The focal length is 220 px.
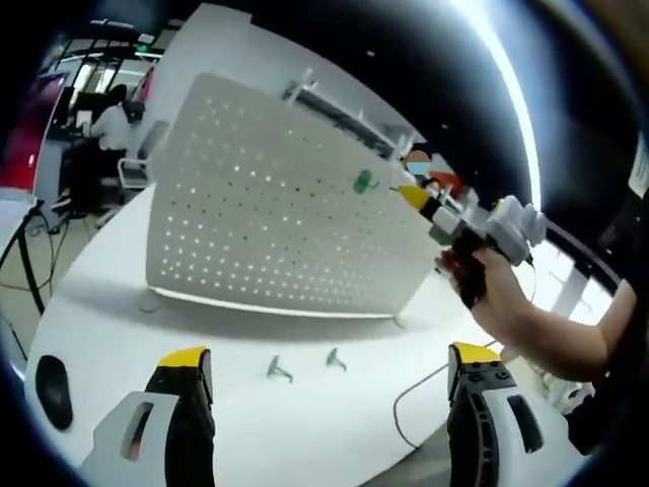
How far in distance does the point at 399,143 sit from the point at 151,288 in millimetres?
2989

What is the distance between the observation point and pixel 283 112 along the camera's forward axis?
0.843ft

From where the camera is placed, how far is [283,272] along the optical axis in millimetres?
397

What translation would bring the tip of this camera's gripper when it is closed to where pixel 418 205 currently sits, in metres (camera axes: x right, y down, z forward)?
(0.111, -0.102, 0.116)

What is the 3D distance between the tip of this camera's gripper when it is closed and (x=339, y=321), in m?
0.42

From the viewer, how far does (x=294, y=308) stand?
1.507ft

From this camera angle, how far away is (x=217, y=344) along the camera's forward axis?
292 mm

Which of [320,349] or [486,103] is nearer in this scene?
[320,349]

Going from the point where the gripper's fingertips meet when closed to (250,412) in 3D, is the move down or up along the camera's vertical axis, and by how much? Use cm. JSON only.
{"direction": "down", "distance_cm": 17.2}

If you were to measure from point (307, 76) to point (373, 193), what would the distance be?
6.761 feet

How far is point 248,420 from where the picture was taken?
20.4 cm

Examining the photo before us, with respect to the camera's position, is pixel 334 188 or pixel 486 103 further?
pixel 486 103

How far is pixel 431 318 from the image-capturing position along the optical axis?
0.81m

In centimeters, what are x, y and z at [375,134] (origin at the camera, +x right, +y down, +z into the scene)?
(60.7, -145.3, 243.1)

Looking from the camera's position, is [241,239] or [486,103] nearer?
[241,239]

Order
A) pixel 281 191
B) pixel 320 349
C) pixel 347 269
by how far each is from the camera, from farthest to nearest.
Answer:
pixel 347 269, pixel 320 349, pixel 281 191

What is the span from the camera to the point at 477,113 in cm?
197.1

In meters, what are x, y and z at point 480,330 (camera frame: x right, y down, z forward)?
(0.873, 0.468, 0.946)

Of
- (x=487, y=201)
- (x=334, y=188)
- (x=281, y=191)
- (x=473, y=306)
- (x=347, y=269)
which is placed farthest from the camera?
(x=487, y=201)

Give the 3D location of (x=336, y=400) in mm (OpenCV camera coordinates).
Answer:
(14, 255, 297)

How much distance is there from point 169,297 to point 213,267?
0.11 m

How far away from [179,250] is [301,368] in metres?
0.29

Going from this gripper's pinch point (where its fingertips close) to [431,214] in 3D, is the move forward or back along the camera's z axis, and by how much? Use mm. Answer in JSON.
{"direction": "forward", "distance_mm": 103}

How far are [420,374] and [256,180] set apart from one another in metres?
0.56

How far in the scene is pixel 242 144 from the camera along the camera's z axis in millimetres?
259

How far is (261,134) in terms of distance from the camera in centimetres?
26.2

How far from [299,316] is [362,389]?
21.3 centimetres
